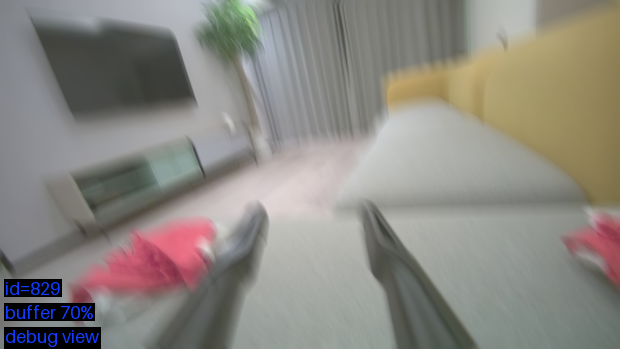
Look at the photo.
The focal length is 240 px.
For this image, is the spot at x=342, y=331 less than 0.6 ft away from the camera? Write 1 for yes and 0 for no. 0
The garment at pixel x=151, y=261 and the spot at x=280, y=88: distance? 13.0 ft
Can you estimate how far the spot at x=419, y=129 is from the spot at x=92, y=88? 7.8 ft
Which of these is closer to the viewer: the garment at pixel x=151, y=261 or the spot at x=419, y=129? The garment at pixel x=151, y=261
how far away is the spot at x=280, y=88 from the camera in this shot 12.7 ft
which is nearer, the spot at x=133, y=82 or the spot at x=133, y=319 The spot at x=133, y=319
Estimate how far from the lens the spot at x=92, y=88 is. 5.9 ft
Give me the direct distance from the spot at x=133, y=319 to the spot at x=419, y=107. 7.5 ft
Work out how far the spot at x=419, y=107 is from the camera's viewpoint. 6.7 ft
